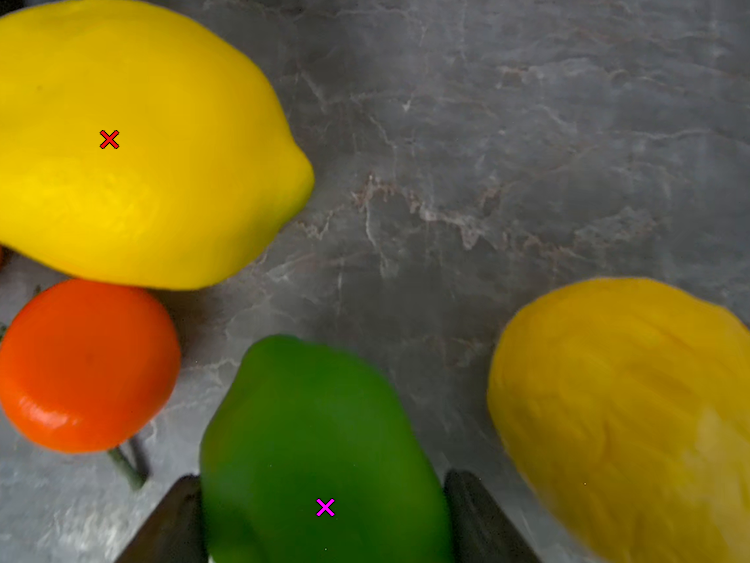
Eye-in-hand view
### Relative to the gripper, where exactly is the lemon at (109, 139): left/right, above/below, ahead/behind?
Left: 0.039 meters; up: 0.066 meters; forward: 0.022 meters

